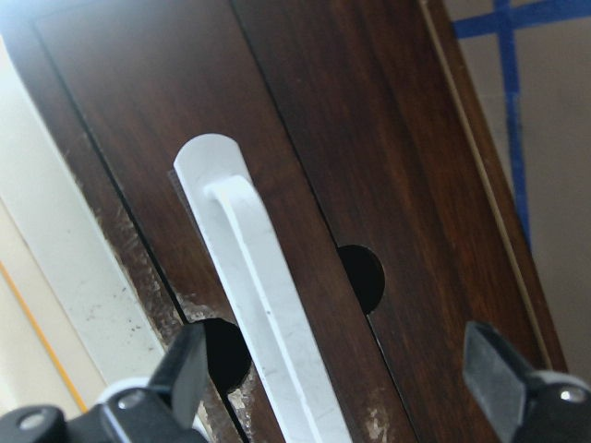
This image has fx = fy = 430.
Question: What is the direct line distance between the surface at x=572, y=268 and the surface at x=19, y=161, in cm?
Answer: 27.8 cm.

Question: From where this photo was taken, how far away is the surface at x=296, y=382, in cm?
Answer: 17.5 cm.

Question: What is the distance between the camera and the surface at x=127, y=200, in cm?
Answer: 18.1 cm.

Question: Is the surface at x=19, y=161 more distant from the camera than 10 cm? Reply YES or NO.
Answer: YES.

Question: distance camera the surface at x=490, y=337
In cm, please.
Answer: 12.7 cm.

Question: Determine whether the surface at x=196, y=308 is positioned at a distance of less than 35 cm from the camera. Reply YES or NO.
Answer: YES.

